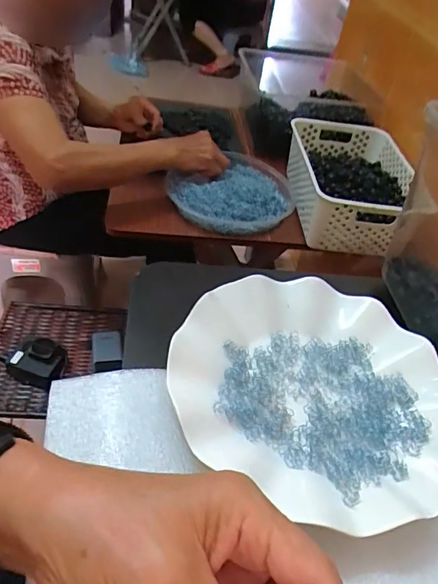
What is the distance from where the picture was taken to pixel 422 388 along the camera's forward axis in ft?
1.004

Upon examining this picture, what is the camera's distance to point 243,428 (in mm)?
274

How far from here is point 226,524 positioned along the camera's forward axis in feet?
0.568

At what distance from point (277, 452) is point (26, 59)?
2.217ft

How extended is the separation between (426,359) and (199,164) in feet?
1.952

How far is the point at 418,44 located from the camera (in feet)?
3.579

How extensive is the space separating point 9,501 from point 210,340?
16.2 centimetres

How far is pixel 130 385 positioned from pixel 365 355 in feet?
0.550

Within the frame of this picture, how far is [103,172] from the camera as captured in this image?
28.63 inches

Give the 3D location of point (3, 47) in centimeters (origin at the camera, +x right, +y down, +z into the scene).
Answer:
(-31.0, -35.2, 65.9)

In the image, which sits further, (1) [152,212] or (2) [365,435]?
(1) [152,212]

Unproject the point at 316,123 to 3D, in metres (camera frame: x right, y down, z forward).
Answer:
(0.205, -0.354, 0.960)

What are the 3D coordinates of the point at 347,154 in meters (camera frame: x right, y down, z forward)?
(0.279, -0.300, 0.996)

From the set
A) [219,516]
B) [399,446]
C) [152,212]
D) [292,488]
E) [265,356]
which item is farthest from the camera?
[152,212]

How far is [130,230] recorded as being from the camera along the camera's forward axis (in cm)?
75.8

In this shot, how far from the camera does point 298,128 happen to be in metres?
0.969

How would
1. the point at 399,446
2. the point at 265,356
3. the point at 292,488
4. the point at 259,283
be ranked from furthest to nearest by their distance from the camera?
the point at 259,283, the point at 265,356, the point at 399,446, the point at 292,488

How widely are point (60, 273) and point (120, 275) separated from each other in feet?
1.082

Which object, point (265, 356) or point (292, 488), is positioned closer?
point (292, 488)

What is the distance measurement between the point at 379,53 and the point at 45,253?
3.132 ft

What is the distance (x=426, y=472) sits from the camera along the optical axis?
10.16 inches

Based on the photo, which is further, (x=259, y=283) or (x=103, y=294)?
(x=103, y=294)

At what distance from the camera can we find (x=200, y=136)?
0.830m
